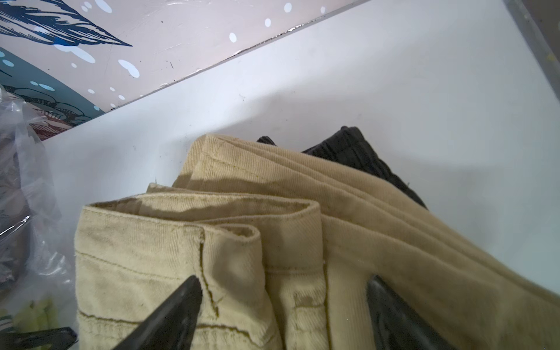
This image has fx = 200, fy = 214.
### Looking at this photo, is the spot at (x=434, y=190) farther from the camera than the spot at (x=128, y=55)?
no

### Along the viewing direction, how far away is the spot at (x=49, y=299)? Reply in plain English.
Roughly 25.8 centimeters.

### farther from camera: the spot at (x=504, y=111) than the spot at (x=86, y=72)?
no

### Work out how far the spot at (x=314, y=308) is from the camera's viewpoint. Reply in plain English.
9.4 centimeters.

